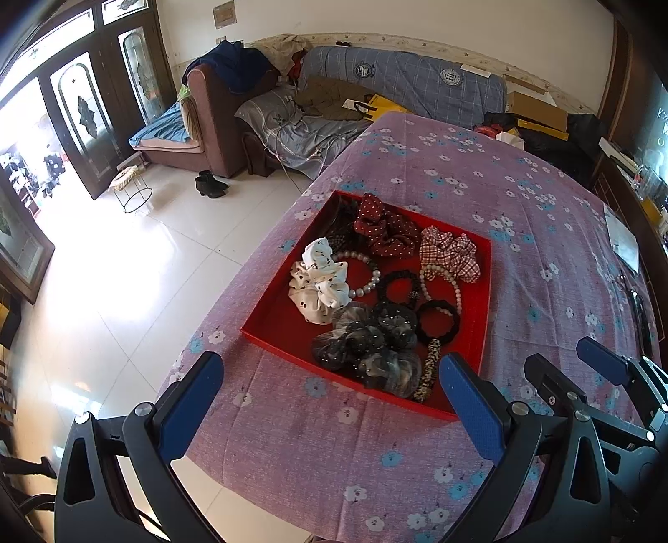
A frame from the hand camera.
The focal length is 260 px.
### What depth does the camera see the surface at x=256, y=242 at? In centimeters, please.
Roughly 139.5 cm.

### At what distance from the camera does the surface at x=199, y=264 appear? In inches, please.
52.4 in from the camera.

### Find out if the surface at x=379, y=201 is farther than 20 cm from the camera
yes

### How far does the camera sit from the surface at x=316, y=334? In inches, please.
Close to 10.5 in.

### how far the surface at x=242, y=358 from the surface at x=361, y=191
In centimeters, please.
They're about 31.2 cm apart.

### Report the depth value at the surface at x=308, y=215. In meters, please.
Close to 0.366 m.

